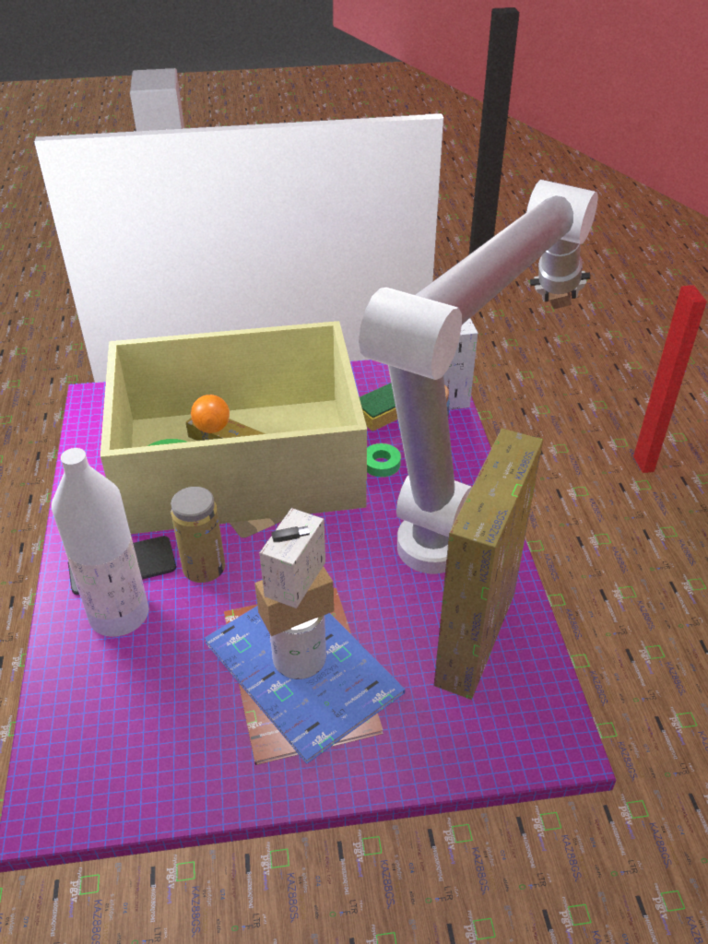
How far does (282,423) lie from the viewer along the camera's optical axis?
5.377 ft

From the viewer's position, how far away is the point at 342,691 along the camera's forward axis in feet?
3.940

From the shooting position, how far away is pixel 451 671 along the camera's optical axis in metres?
1.191

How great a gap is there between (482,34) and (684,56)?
137.7 centimetres

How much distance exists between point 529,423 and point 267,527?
1.725 meters

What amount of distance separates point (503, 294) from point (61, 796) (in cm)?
287.6

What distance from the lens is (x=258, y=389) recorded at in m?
1.644

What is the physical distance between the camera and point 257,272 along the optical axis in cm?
193.4

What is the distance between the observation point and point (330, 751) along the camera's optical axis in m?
1.159

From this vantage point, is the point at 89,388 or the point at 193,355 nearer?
the point at 193,355

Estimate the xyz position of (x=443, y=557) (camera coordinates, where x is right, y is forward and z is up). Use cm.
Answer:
(13.6, 135.7, -12.9)

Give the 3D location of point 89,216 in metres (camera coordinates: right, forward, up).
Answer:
(-0.530, 1.797, 0.514)

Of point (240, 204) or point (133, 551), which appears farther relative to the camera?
point (240, 204)

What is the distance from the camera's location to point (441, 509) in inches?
51.17

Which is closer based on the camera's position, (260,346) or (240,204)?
(260,346)

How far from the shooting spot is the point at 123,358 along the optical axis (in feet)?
5.096

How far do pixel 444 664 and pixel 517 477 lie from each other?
10.97 inches
